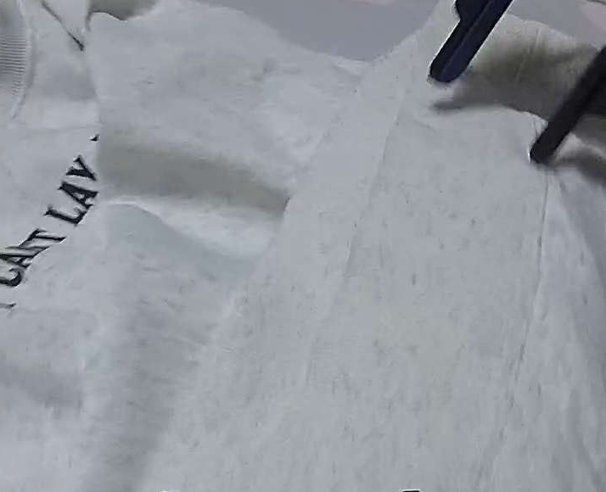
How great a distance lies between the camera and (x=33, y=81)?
0.301m

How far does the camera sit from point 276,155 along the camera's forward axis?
0.275 meters

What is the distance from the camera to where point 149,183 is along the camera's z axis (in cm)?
25.6

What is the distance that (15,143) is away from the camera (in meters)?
0.276

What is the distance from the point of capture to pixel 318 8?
1.509ft

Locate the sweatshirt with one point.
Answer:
(204, 298)

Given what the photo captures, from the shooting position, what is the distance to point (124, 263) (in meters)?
0.214

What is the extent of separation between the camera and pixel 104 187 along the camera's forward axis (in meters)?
0.254

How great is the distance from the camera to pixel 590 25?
528mm
